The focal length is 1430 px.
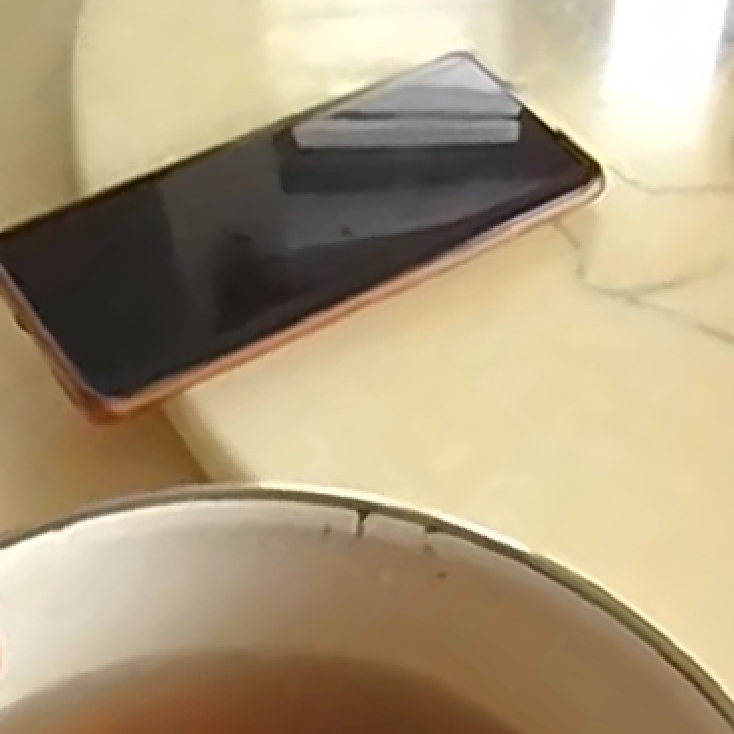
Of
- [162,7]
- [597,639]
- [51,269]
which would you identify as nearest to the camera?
[597,639]

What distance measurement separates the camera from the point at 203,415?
1.171 ft

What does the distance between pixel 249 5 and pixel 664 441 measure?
209 mm

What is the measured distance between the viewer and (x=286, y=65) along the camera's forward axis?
0.450 metres

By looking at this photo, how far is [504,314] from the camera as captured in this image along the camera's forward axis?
377 millimetres

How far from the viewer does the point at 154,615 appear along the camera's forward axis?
290 millimetres

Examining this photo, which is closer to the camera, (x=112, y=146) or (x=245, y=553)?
(x=245, y=553)

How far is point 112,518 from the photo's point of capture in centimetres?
28.4

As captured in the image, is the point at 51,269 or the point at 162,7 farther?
the point at 162,7

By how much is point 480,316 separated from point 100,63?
0.512 feet

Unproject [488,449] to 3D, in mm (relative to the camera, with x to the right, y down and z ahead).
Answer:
(30, 20, 350)

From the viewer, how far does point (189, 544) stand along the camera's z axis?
0.287 meters

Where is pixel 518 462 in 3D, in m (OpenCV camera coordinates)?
(0.037, 0.023, 0.348)

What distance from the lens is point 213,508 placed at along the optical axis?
286 millimetres

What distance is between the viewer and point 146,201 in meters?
0.400

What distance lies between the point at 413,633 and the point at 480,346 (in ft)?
0.343

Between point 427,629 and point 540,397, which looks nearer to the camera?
point 427,629

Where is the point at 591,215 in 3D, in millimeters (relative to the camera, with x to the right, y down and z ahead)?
(63, -42, 400)

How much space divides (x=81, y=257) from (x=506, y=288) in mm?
114

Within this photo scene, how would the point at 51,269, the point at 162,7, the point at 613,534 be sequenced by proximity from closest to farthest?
the point at 613,534, the point at 51,269, the point at 162,7

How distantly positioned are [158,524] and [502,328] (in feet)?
0.406

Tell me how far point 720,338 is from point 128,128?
0.181m

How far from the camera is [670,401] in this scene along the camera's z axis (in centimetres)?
35.6
